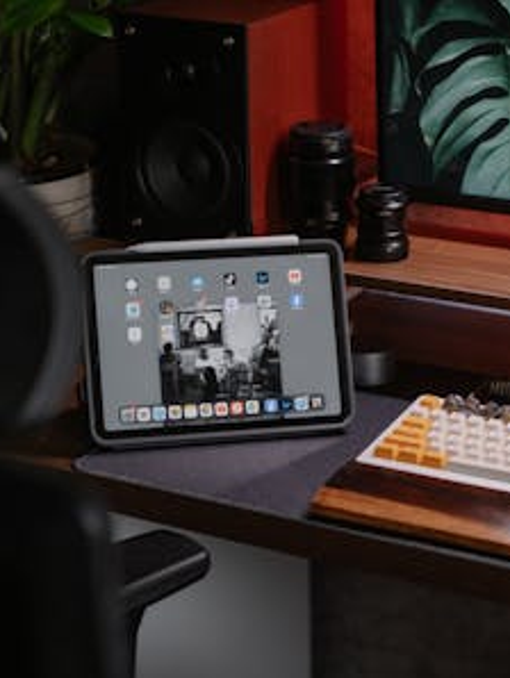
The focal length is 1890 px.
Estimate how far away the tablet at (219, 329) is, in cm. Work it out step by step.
Opposite edges: (85, 345), (350, 346)
Actual size ~ 29.2 cm
Size in pixels = sqrt((350 - 85)**2 + (346 - 345)**2) = 265 px
Depth = focal length * actual size / size in pixels = 1890 * 29.2 / 265 = 208.3 cm
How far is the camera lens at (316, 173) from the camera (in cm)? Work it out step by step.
Opposite edges: (320, 119), (320, 237)
Actual size ~ 14.3 cm
Size in pixels = 237 - 119 = 118 px
Depth = focal length * actual size / size in pixels = 1890 * 14.3 / 118 = 229.0 cm
